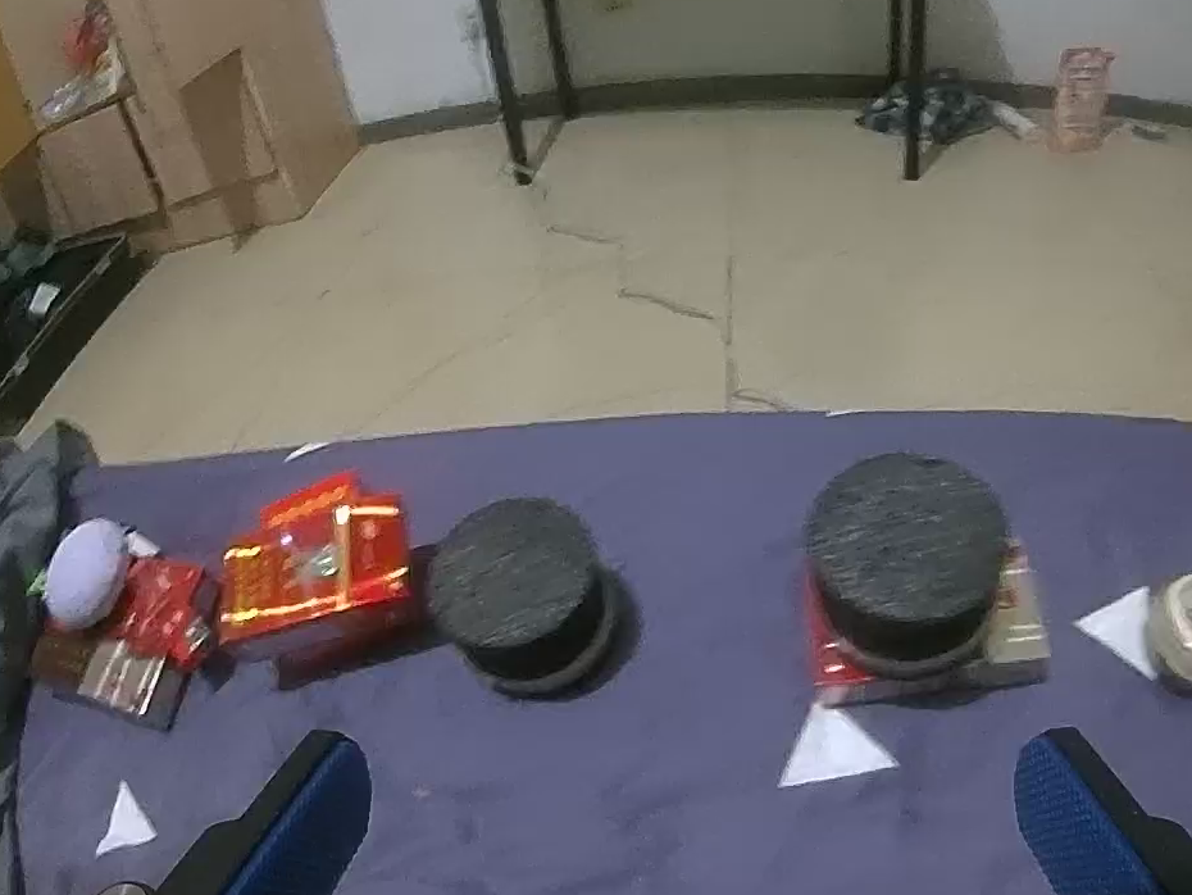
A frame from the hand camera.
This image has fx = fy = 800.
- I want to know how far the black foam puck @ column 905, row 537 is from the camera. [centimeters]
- approx. 27.3 cm
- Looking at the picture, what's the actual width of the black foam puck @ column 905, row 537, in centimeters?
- approx. 6.9 cm
